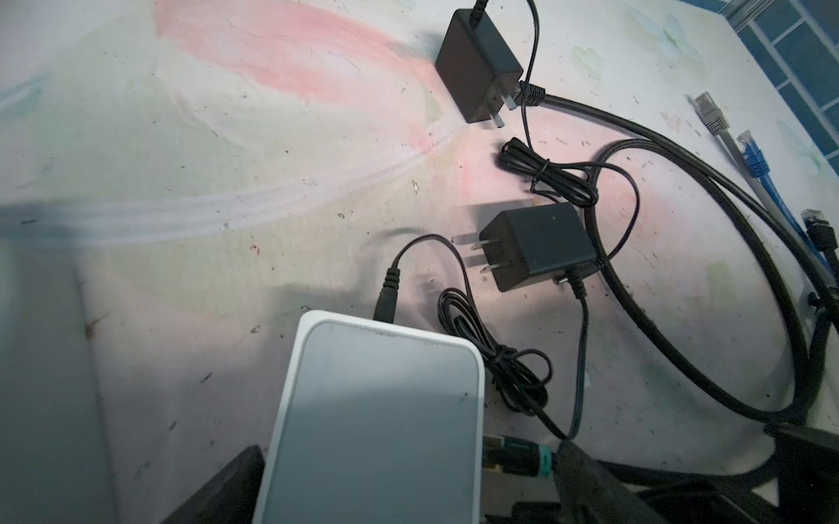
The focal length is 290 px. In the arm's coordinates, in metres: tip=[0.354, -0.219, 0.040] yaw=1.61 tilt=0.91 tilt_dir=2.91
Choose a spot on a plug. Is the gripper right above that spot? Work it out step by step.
Plug: pixel (479, 68)
Where the gripper would land: (381, 448)
Error right in the picture ≈ 0.046 m
Error up in the picture ≈ 0.194 m
Picture right, in the arm's axes = (cos(yaw), sin(yaw)) = (cos(1.61), sin(1.61)) = (-0.039, 0.999)
Picture up, in the arm's axes = (-sin(yaw), cos(yaw)) = (-0.999, -0.039)
Move = error right × picture right + error up × picture up = 0.046 × (-0.039, 0.999) + 0.194 × (-0.999, -0.039) = (-0.196, 0.038) m
Goal = tip + move = (0.354, -0.219) + (-0.196, 0.038) = (0.158, -0.181) m
Distance to move = √((-0.196)² + 0.038²) = 0.200 m
Lined up (within 0.02 m)? 0.200 ≥ 0.02, so no
